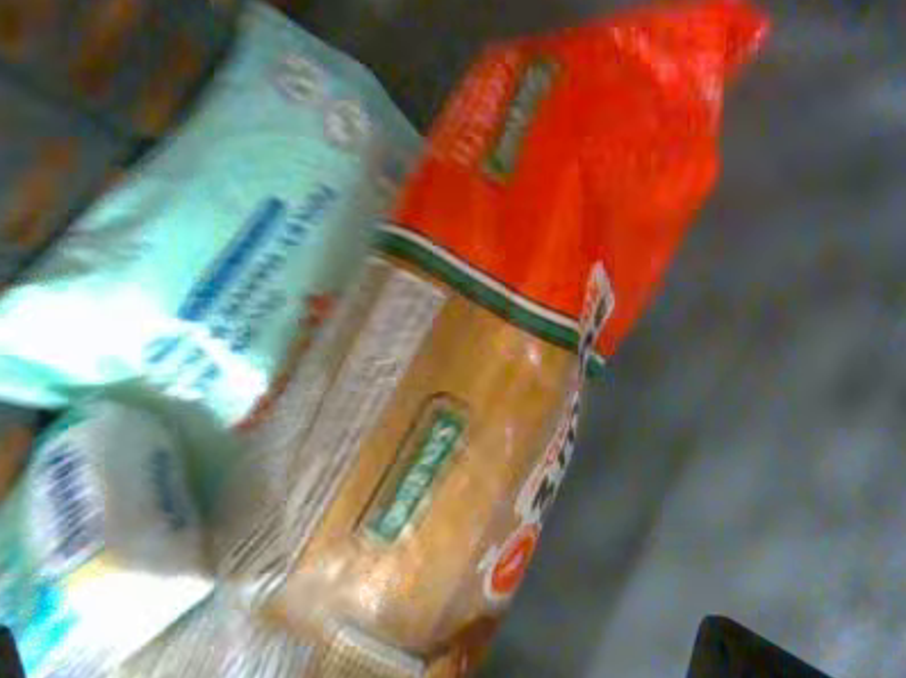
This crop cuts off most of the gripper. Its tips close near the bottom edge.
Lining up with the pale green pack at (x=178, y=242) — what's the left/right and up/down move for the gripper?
left: 0.04 metres; up: 0.03 metres

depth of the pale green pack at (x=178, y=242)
0.18 metres

